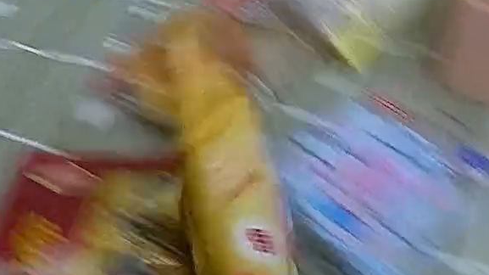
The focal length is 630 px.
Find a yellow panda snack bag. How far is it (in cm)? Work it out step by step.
Pixel: (231, 201)
Endpoints: (185, 214), (280, 196)
Span in pixels = √((280 - 185)² + (214 - 196)²) = 97 px
Physical span ≈ 2.0 cm
Depth = focal length × physical span / span in pixels = 630 × 2.0 / 97 = 13.0 cm
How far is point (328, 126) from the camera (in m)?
0.24
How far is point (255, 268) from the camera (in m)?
0.12
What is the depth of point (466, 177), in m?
0.23
